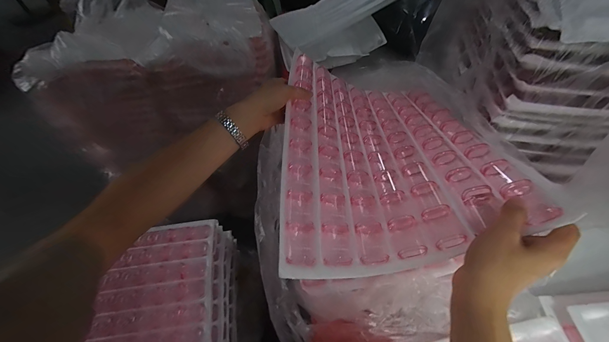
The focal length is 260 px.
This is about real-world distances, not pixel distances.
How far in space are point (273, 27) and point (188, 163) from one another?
810mm

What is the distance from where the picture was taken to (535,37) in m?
0.31

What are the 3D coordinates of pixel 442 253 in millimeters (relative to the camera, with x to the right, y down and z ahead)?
(145, 86, 275)

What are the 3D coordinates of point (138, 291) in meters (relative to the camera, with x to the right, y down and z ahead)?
(-0.344, 0.251, 0.543)

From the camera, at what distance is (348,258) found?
0.29m

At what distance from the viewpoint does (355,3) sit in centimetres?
88.8

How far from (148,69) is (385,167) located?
629 mm

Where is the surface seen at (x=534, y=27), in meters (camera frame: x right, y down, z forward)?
(0.277, -0.173, 0.316)

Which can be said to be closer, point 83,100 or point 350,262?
point 350,262

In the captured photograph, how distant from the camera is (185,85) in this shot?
741mm

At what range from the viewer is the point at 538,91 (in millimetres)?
329

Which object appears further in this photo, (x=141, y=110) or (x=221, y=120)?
(x=141, y=110)

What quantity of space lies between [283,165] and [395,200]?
15.2 cm

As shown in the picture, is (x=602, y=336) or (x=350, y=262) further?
(x=602, y=336)

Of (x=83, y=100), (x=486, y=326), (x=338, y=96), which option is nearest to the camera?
(x=486, y=326)

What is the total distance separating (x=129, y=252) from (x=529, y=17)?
806mm

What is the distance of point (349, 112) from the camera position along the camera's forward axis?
473 millimetres

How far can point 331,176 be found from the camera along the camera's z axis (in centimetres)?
35.6

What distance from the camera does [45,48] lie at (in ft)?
2.00

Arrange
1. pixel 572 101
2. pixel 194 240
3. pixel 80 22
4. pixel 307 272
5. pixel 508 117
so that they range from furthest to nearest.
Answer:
pixel 80 22 > pixel 194 240 > pixel 508 117 > pixel 572 101 > pixel 307 272

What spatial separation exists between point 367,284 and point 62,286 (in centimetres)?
32.5

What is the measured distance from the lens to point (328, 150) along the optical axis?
1.257 ft

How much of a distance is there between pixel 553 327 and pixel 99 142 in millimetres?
1251
